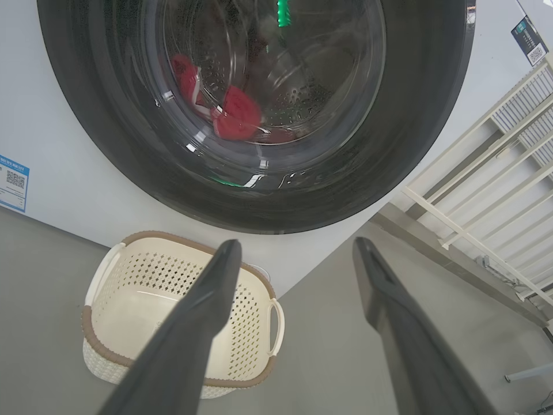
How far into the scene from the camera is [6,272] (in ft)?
1.555

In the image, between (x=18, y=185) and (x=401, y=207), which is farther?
(x=401, y=207)

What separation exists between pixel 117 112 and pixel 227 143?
168 mm

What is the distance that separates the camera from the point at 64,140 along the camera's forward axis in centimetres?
43.8

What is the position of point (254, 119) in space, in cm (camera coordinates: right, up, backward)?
(-3.9, 15.7, -51.8)

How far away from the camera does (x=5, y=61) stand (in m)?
0.374

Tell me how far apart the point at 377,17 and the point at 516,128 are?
1.323 metres

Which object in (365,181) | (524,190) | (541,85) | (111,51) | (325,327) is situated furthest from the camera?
(524,190)

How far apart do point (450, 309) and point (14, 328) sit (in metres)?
1.677

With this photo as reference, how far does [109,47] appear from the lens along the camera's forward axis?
34.5 centimetres

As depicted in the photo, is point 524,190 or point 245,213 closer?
point 245,213

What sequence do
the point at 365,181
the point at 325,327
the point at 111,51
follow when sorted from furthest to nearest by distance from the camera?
1. the point at 325,327
2. the point at 365,181
3. the point at 111,51

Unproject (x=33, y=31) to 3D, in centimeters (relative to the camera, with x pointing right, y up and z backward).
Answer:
(-29.4, 21.4, -35.2)

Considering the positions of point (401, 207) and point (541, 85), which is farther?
point (401, 207)

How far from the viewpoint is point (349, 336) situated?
2.692 feet

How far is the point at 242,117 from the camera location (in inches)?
20.23

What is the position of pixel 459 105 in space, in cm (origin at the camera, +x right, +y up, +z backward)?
(26.9, 15.0, -39.7)

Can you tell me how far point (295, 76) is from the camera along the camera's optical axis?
0.454 metres

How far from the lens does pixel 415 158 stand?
39.7 centimetres

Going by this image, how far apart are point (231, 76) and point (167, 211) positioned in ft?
0.858

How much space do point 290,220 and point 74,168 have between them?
35.7 centimetres

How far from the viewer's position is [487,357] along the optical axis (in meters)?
1.277

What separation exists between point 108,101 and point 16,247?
35.2 cm
